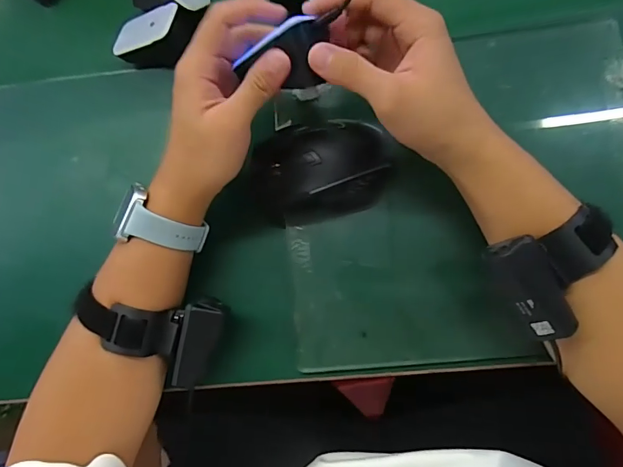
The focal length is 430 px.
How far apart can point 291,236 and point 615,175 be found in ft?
0.91

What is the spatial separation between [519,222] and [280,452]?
0.51m

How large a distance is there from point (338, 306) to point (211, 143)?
0.17m

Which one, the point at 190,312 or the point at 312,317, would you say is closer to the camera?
the point at 190,312

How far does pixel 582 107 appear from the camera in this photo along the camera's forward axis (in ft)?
1.18

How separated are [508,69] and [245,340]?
32.8cm

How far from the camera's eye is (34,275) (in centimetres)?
41.0

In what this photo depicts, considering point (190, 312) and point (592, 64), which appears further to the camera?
point (592, 64)

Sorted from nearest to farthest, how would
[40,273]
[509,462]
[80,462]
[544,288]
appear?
[544,288]
[80,462]
[509,462]
[40,273]

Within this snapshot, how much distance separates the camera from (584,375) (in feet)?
1.01

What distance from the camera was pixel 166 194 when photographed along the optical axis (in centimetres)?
31.4

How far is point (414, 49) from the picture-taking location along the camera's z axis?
0.911ft

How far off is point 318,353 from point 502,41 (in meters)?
0.31

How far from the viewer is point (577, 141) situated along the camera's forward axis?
367 millimetres

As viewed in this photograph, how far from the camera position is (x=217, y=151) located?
11.59 inches

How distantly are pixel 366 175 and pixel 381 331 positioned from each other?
0.13 meters

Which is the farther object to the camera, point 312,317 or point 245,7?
point 312,317

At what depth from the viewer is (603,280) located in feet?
0.93

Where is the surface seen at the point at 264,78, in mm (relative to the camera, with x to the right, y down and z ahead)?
(-31, -102, 282)

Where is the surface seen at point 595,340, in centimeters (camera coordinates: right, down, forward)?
(19.2, 7.3, 29.2)

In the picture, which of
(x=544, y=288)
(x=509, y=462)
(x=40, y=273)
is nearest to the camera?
(x=544, y=288)

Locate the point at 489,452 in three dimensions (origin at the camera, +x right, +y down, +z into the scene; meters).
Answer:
(0.157, 0.194, 0.381)

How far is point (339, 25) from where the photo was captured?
0.30 m
